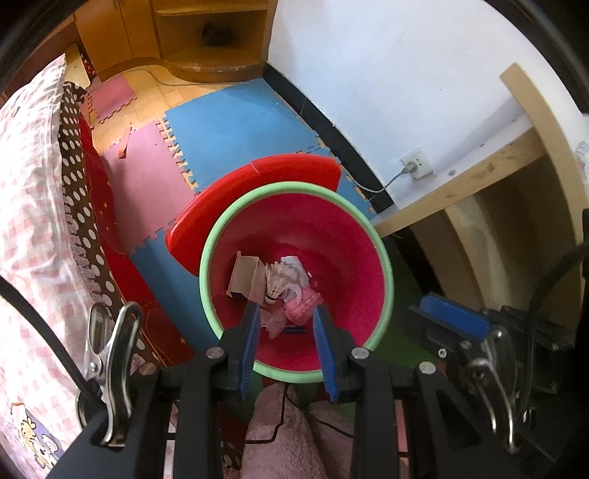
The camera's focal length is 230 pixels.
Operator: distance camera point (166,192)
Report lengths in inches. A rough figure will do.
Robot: 29 in.
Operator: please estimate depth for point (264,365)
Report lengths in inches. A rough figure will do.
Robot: 9 in.
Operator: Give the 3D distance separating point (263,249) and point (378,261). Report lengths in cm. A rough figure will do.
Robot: 22 cm.
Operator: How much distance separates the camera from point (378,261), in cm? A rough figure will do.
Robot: 30 cm.
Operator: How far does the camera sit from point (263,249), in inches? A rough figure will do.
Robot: 17 in.
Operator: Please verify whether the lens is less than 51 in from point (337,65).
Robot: Yes.
